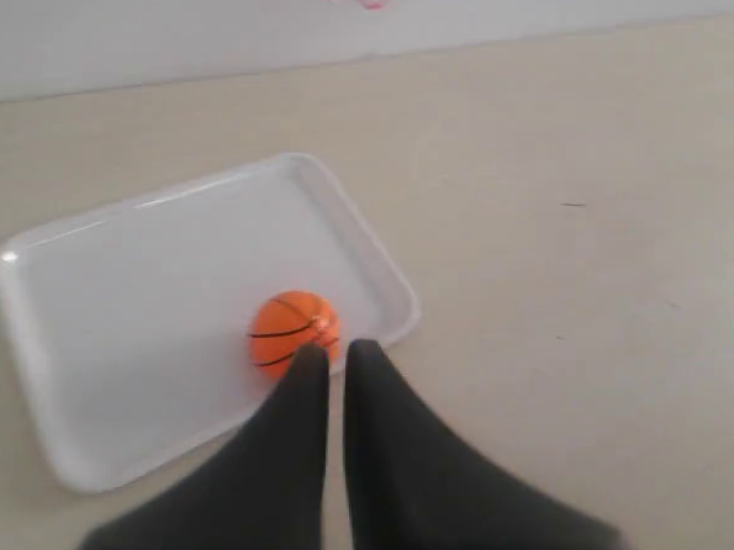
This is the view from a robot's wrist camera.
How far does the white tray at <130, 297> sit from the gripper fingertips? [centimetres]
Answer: approx. 34.3cm
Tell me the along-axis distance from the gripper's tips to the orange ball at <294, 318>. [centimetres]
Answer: approx. 24.0cm
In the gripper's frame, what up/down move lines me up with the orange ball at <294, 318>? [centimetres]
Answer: down 10.1cm
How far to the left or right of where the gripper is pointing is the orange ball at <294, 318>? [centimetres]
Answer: left 2.9cm
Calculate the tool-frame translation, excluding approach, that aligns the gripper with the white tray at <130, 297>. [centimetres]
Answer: left 14.7cm, down 10.9cm
